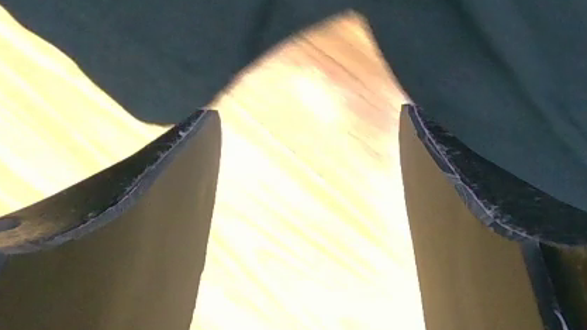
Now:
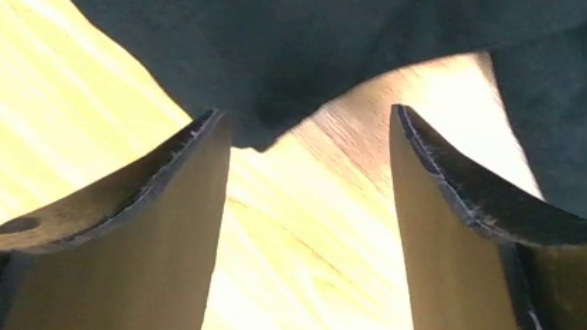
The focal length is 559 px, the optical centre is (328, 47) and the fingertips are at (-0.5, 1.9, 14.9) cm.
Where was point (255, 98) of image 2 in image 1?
[170, 78]
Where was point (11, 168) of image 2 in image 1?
out of view
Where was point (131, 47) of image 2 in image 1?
[60, 44]
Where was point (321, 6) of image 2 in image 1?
out of view
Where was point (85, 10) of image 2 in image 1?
[17, 15]
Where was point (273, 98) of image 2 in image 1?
[186, 77]
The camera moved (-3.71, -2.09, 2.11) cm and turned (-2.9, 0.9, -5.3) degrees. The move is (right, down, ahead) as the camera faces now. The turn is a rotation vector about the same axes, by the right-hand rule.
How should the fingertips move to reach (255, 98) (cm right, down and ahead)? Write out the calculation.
Same point in image 1: (170, 78)
Lens distortion: small
Corrected for the turn = (170, 78) rotated by (2.9, -0.9, 5.3) degrees = (160, 35)
Shift in x = 160 - 255 = -95 px
Pixels from centre = 160 - 328 = -168 px
Depth = (focal length * move right - pixels from centre * move ahead) / shift = (559 * (-3.71) - (-168) * 2.11) / (-95) = (-2073.89 - (-354.48)) / (-95) = -1719.41 / (-95) = 18.1 cm
Right of the camera = (x - centre x) * depth / focal length = (255 - 328) * 18.1 / 559 = -2.4 cm
Down from the camera = (y - centre y) * depth / focal length = (98 - 47) * 18.1 / 559 = 1.7 cm
From the fingertips = (right, down, depth) - fingertips = (-2.4, 1.7, 18.1) - (-0.5, 1.9, 14.9) = (-1.9, -0.2, 3.2) cm
Between the fingers? no
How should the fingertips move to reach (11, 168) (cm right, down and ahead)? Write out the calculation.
Same point in image 1: out of view, so can't triangulate
Estimated depth ≈ 20.9 cm
Right of the camera ≈ -12.0 cm
Down from the camera ≈ 4.6 cm
From the fingertips = (right, down, depth) - fingertips = (-12.0, 4.6, 20.9) - (-0.5, 1.9, 14.9) = (-11.5, 2.7, 6.0) cm
Between the fingers? no
